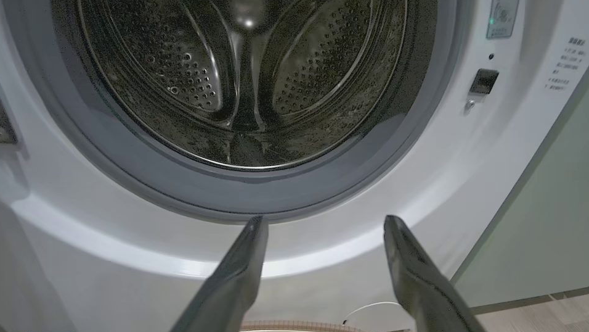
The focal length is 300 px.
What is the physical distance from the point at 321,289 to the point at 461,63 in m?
0.317

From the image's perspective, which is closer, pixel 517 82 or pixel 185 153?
pixel 517 82

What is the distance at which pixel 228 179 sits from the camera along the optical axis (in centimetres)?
35.5

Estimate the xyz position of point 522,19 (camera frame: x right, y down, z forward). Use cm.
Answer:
(19.1, -12.5, 23.7)

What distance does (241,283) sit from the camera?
0.259 ft

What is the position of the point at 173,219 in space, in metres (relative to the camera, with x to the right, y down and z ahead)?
(-0.125, 0.056, 0.324)

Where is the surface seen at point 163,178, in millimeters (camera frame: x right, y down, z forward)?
(-129, 13, 312)

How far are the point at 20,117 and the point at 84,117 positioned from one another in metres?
0.043

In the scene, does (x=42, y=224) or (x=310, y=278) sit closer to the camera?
(x=42, y=224)

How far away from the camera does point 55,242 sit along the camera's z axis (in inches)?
11.61

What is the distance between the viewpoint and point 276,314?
0.423m

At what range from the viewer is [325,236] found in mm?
367

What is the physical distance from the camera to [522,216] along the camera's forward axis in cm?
37.1

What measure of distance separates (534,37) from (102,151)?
1.251 feet

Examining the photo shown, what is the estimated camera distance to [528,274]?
1.577 ft

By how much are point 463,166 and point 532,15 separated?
0.152 meters

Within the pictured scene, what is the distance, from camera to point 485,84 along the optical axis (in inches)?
10.61

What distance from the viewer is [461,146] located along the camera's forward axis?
1.017ft

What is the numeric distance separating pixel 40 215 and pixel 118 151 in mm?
92

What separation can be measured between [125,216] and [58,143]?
89mm
